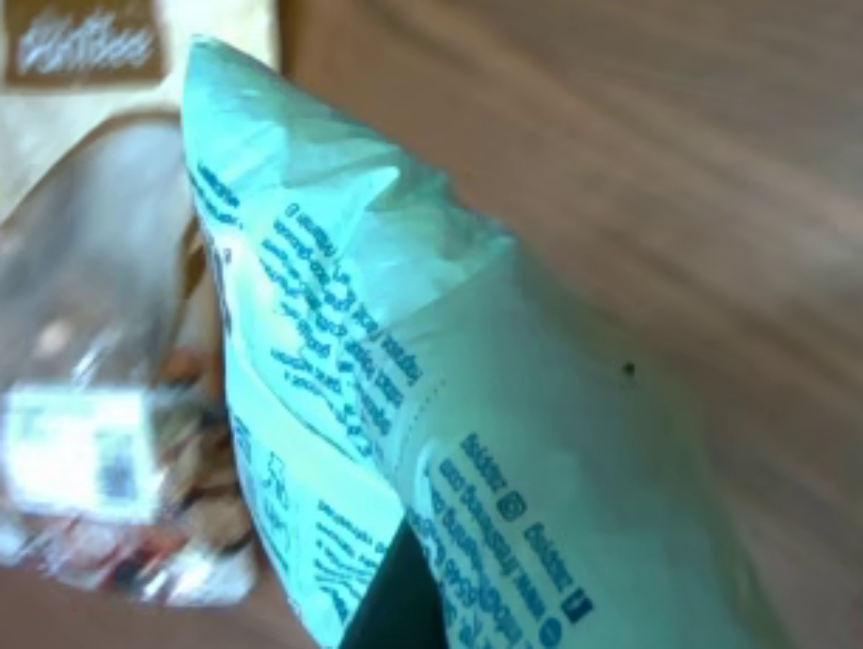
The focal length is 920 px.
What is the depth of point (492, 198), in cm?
27.2
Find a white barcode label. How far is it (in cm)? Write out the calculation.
Location: (74, 441)
Edges: (77, 513), (82, 389)
Span in pixels = sqrt((82 - 77)^2 + (513 - 389)^2) = 124 px
Physical span ≈ 3.7 cm
Depth = focal length * physical span / span in pixels = 920 * 3.7 / 124 = 27.5 cm
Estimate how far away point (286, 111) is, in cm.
11.2
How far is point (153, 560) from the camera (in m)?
0.272
